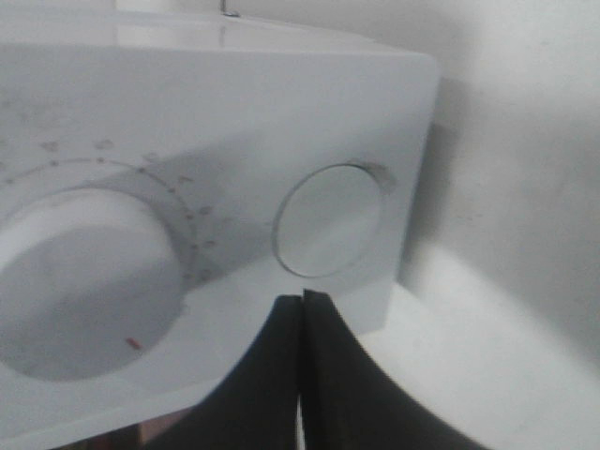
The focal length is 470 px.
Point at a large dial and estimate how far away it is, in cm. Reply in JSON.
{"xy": [79, 282], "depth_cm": 9.2}
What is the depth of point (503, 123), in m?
0.134
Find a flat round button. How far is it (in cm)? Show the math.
Position in the image: (327, 219)
Endpoints: (296, 275), (357, 165)
Span in pixels = sqrt((357 - 296)^2 + (275 - 165)^2) = 126 px
Physical span ≈ 3.7 cm
Depth = focal length * physical span / span in pixels = 470 * 3.7 / 126 = 13.8 cm
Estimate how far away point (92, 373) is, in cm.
10.1
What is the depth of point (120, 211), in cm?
9.5
